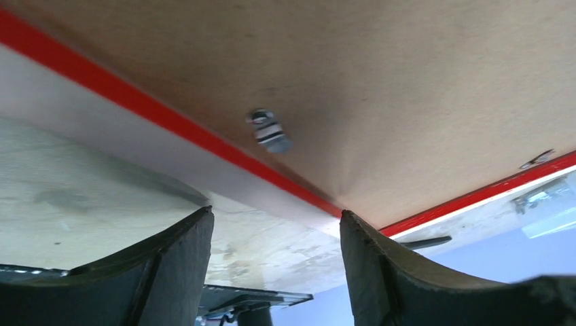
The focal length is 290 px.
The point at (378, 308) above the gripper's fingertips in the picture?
No.

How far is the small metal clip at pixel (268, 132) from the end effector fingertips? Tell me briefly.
6.8 cm.

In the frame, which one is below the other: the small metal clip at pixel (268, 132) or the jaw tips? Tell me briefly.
In the frame, the jaw tips are below the small metal clip at pixel (268, 132).

